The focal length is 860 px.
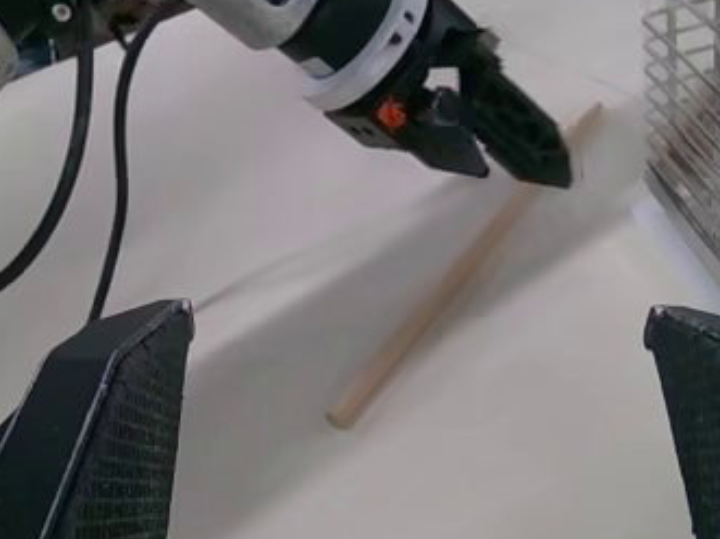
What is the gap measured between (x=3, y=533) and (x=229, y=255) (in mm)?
362

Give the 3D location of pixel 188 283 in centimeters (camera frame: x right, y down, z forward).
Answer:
(-8.2, 0.7, 40.5)

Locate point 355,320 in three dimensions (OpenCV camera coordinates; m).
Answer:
(-0.002, 0.021, 0.361)

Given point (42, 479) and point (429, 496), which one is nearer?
point (42, 479)

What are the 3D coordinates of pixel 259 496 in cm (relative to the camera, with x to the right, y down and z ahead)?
(-3.5, 7.9, 29.6)

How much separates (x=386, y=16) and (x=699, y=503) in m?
0.26

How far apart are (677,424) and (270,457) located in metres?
0.23

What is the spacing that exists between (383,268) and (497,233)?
5.2 cm

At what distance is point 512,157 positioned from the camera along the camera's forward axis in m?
0.36

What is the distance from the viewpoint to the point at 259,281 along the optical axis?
15.57 inches

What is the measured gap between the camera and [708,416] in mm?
90

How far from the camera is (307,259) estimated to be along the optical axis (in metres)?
0.40

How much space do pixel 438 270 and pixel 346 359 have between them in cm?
6.2

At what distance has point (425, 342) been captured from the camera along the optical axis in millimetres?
341

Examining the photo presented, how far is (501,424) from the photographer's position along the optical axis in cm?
30.1

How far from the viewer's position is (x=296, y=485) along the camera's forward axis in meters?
0.30

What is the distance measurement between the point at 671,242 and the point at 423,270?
10.0 cm

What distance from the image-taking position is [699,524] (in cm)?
9.2

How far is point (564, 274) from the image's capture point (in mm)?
355
